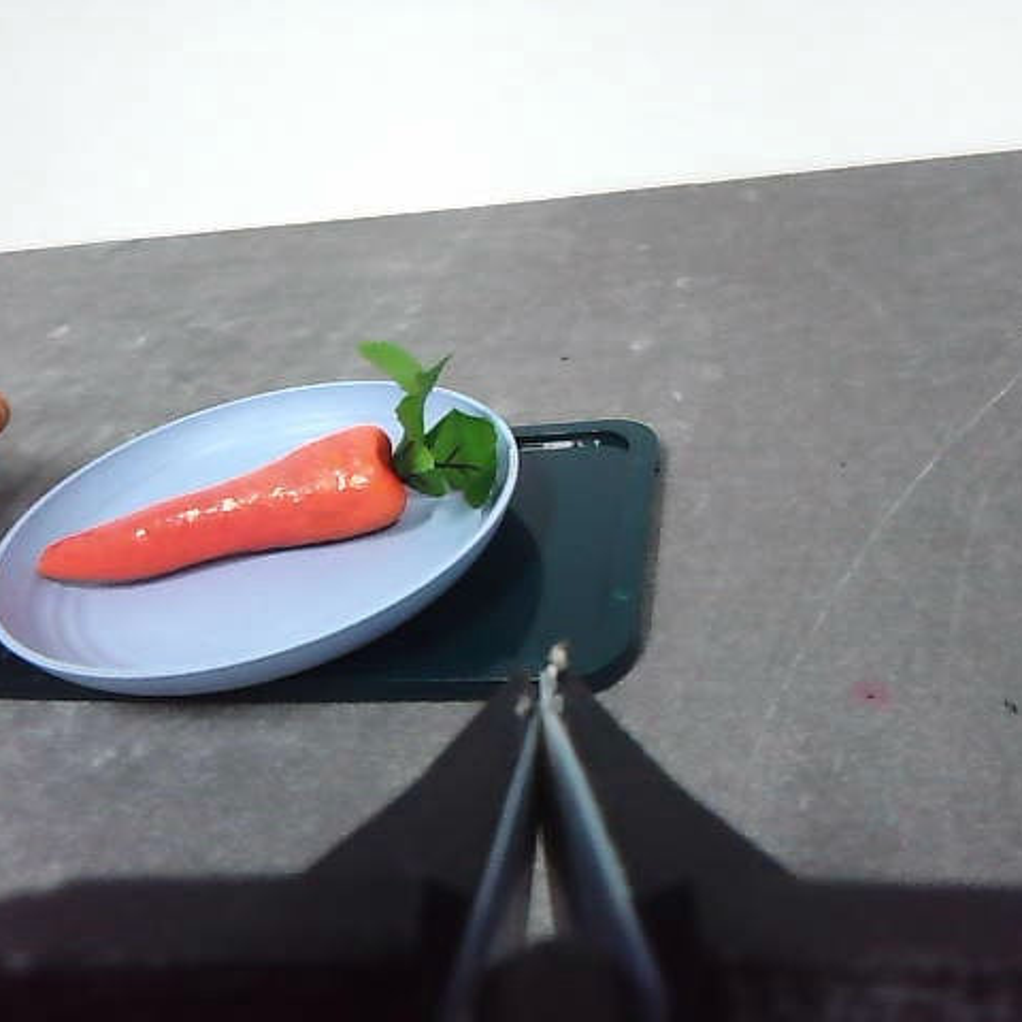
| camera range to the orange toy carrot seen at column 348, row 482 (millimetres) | 362 |
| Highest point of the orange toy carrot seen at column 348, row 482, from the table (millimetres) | 45 |
